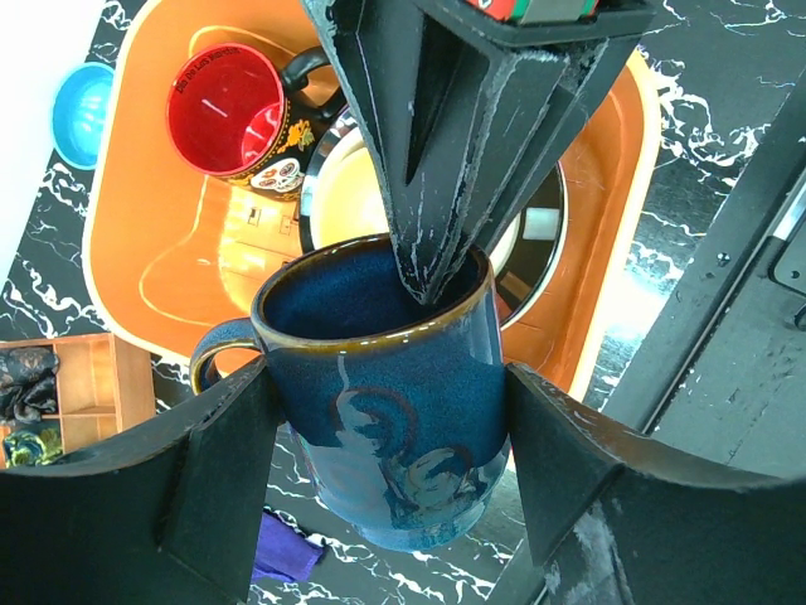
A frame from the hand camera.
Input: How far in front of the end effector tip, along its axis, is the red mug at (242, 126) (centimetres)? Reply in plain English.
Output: Projected onto the approach axis, the distance from the fingertips to the red mug at (242, 126) comes to 34.5 cm.
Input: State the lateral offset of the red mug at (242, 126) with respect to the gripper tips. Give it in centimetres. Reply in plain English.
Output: The lateral offset of the red mug at (242, 126) from the gripper fingertips is 15.4 cm left.
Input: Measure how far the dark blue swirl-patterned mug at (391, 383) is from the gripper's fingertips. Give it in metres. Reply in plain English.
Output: The straight-line distance between the gripper tips and the dark blue swirl-patterned mug at (391, 383) is 0.046 m.
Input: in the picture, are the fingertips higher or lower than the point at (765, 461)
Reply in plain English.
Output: The fingertips are higher in the picture.
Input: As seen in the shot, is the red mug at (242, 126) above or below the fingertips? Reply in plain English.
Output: The red mug at (242, 126) appears above the fingertips in the shot.
